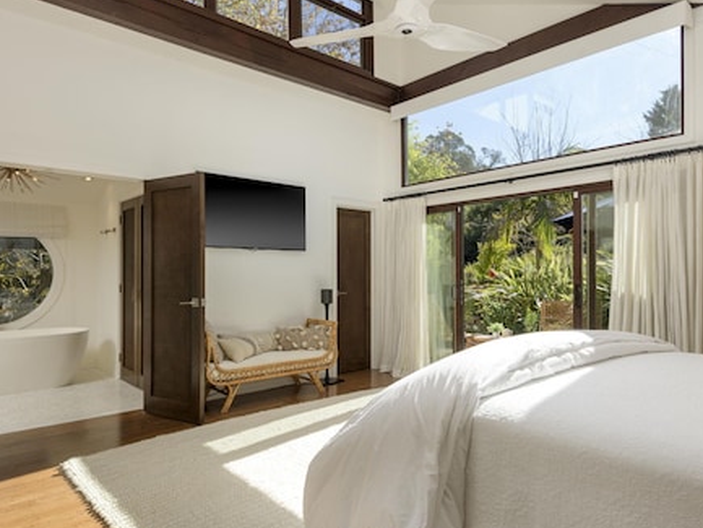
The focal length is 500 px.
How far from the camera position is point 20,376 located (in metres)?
4.86

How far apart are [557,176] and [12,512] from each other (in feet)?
14.8

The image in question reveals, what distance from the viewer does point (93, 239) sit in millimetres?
6406

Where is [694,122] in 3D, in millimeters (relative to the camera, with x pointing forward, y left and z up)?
(3655, -2535, 1042)

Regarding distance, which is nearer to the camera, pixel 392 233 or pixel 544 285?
pixel 544 285

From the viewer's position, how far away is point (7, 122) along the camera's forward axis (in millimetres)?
3582

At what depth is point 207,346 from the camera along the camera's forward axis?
411cm

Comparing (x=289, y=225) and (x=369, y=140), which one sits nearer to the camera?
(x=289, y=225)

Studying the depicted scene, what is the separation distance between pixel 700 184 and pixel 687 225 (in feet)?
0.97

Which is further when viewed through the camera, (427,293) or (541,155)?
(427,293)

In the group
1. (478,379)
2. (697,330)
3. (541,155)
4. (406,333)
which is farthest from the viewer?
(406,333)

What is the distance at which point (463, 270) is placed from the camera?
211 inches

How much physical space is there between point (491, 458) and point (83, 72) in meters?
4.10

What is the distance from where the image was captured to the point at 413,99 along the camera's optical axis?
18.8ft

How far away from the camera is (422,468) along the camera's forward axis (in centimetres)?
134

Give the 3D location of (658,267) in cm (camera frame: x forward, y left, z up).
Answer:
(368, -230, -3)

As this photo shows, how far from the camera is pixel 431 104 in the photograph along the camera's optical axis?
5525 millimetres

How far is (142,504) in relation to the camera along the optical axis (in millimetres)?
2437

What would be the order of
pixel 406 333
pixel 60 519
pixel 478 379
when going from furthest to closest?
1. pixel 406 333
2. pixel 60 519
3. pixel 478 379

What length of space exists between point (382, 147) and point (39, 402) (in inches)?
173

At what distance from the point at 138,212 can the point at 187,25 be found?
6.44ft

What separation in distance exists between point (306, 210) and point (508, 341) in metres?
3.61

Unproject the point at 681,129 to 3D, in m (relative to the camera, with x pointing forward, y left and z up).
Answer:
(3.75, -2.50, 1.02)
